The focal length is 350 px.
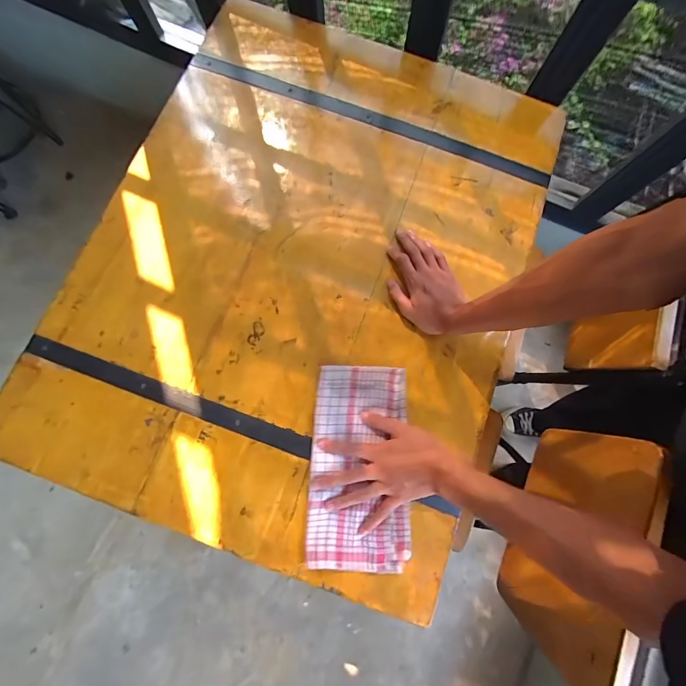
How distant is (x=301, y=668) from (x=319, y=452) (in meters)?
1.103

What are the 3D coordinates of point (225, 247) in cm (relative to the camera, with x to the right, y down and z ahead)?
(-19.0, -15.8, 57.0)

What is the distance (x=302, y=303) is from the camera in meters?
0.569

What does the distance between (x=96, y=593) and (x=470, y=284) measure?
4.861ft

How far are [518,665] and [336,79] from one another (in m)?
1.714

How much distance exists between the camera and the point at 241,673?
117.0cm

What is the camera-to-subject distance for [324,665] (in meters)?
1.211

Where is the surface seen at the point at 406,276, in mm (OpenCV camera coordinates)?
(101, -107, 544)

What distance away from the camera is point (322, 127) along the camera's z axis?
61.5cm

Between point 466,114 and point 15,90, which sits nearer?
point 466,114

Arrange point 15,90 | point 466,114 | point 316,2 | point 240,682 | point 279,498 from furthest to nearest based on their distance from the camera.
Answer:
1. point 15,90
2. point 240,682
3. point 316,2
4. point 466,114
5. point 279,498

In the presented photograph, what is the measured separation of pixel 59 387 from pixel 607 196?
121.9 centimetres

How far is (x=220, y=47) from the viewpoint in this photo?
637 mm

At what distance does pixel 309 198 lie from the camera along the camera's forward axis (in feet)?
1.931

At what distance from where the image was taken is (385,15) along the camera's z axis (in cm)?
93.5

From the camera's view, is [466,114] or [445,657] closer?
[466,114]

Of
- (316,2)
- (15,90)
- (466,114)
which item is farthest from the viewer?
(15,90)

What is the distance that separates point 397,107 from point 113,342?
632 millimetres

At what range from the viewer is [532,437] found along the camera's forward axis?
4.121ft

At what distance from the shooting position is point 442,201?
1.944 ft

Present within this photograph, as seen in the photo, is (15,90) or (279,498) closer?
(279,498)

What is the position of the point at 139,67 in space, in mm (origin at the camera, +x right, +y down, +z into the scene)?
(-703, -961, 1184)

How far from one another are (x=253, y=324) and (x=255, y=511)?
0.885ft
